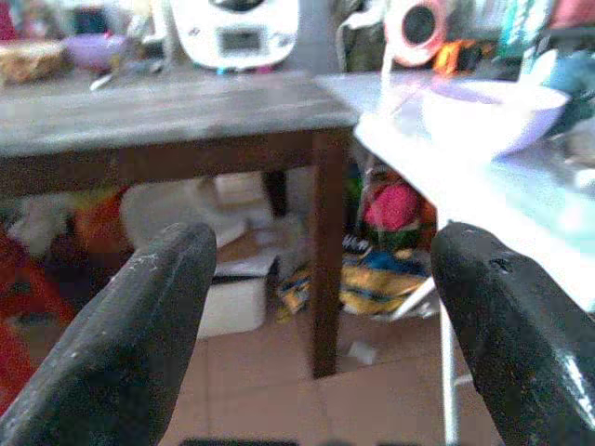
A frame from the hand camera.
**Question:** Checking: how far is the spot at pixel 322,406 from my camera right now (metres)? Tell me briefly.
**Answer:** From where the picture was taken, the spot at pixel 322,406 is about 0.896 m away.

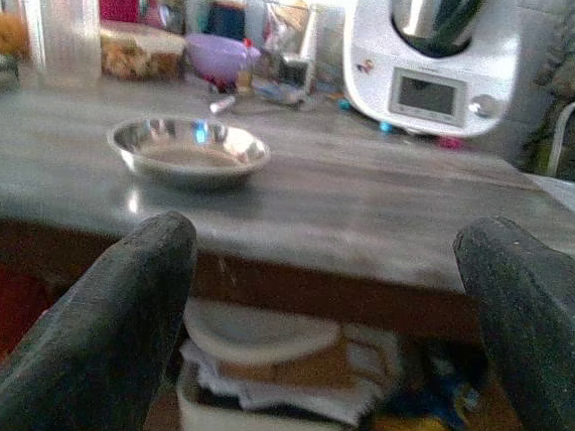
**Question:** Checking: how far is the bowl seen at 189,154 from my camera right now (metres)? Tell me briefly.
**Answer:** From where the picture was taken, the bowl seen at 189,154 is about 0.387 m away.

